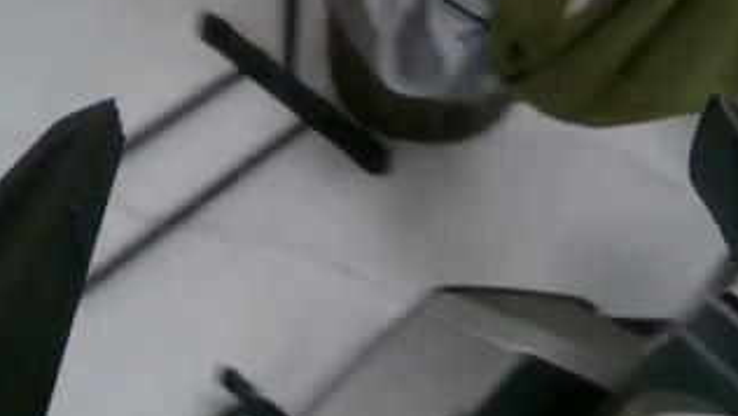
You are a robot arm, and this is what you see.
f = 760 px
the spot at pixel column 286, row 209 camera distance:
105.6 centimeters
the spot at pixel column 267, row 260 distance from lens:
101.1 centimeters
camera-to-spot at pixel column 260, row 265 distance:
100.8 centimeters
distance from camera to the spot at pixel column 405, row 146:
113.0 centimeters
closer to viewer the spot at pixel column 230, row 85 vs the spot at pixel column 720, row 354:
The spot at pixel column 720, row 354
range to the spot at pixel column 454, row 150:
113.5 centimeters
